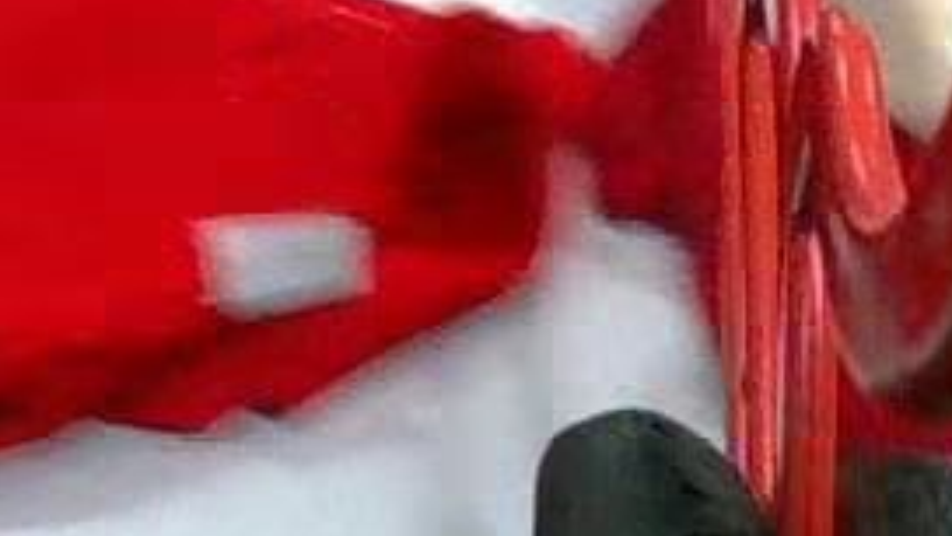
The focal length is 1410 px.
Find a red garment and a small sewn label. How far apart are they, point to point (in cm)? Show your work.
Red garment: at (15, 47), depth ≈ 32.4 cm
Small sewn label: at (281, 260), depth ≈ 27.1 cm
Gap in the image plane ≈ 9.3 cm
Depth gap = 32.4 − 27.1 = 5.3 cm
Total distance = √(gap in the image plane² + depth gap²) = √(9.3² + 5.3²) = 10.7 cm
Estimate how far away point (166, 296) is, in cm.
26.6
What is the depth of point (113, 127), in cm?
30.7
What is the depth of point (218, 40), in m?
0.337
